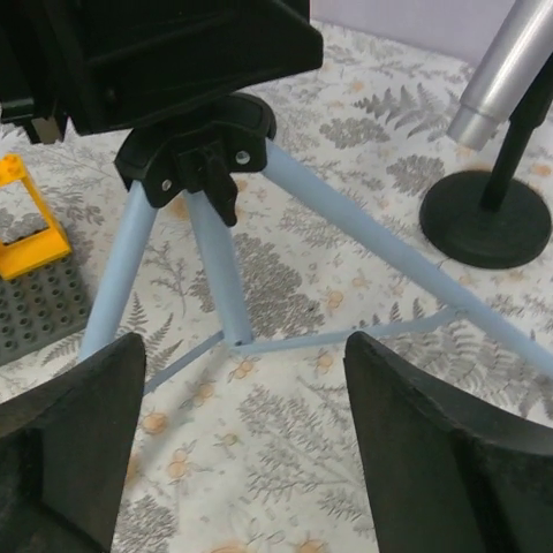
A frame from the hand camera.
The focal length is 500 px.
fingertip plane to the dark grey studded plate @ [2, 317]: 16.9 cm
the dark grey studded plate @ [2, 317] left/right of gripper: left
